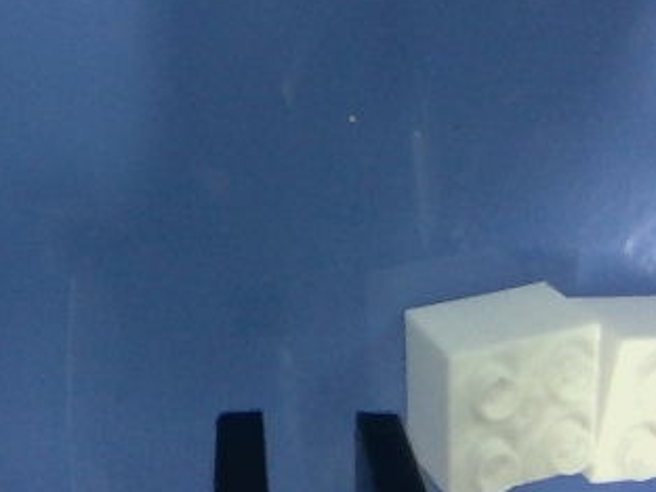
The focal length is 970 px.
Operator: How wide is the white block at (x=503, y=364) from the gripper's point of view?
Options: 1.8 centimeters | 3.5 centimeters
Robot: 3.5 centimeters
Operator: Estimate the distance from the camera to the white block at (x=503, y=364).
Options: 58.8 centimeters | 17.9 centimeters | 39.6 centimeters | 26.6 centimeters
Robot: 17.9 centimeters
